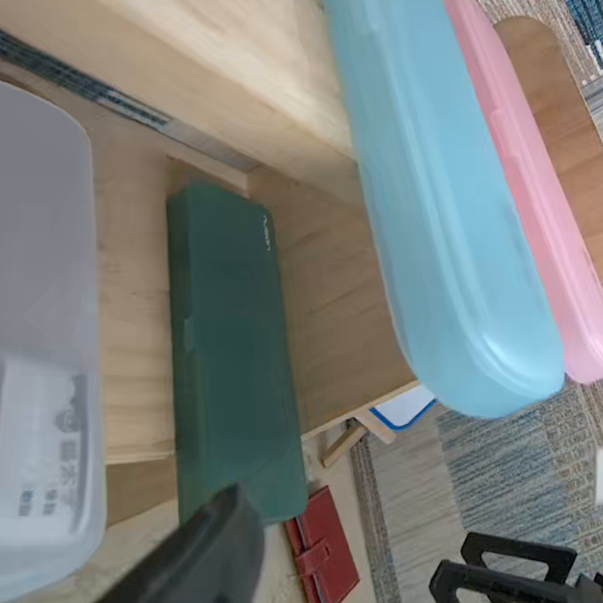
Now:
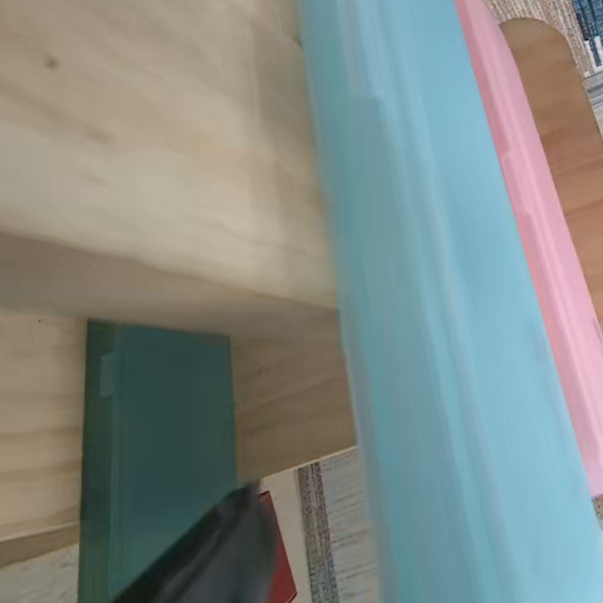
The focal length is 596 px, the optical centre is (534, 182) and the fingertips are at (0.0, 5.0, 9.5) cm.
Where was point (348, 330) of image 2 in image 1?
[358, 172]
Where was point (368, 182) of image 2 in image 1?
[368, 83]
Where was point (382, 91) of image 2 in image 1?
[377, 28]
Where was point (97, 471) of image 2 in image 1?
[187, 411]
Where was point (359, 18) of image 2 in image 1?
out of view
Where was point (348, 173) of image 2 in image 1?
[358, 80]
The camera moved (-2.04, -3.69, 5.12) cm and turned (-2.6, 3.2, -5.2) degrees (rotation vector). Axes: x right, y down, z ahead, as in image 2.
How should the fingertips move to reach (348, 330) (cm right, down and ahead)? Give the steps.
In image 1: (358, 172)
Lens distortion: small
Without the rotation = (358, 172) rotated by (2.6, -3.2, 5.2) degrees = (324, 127)
Shift in y = 127 − 330 = -203 px
Pixels from centre = 127 − 182 = -55 px
Depth = (focal length × move down − pixels from centre × move ahead) / shift = (596 × (-3.69) − (-55) × 5.12) / (-203) = (-2199.24 − (-281.6)) / (-203) = -1917.64 / (-203) = 9.4 cm
Right of the camera ≈ -3.0 cm
Down from the camera ≈ 2.2 cm
From the fingertips = (right, down, depth) − fingertips = (-3.0, 2.2, 9.4) − (0.0, 5.0, 9.5) = (-3.0, -2.8, -0.1) cm
Is that point where the fingertips would close? no
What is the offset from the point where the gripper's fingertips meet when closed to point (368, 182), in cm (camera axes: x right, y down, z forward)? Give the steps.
In image 1: (368, 83)
Lens distortion: small
Without the rotation = (368, 83) rotated by (2.6, -3.2, 5.2) degrees = (341, 36)
Shift in y = 36 − 182 = -146 px
Pixels from centre = 36 − 182 = -146 px
Depth = (focal length × move down − pixels from centre × move ahead) / shift = (596 × (-3.69) − (-146) × 5.12) / (-146) = (-2199.24 − (-747.52)) / (-146) = -1451.72 / (-146) = 9.9 cm
Right of the camera = (x − centre x) × depth / focal length = (368 − 534) × 9.9 / 596 = -2.8 cm
Down from the camera = (y − centre y) × depth / focal length = (182 − 182) × 9.9 / 596 = 0.0 cm
From the fingertips = (right, down, depth) − fingertips = (-2.8, 0.0, 9.9) − (0.0, 5.0, 9.5) = (-2.8, -5.0, 0.4) cm
Is that point where the fingertips would close? no
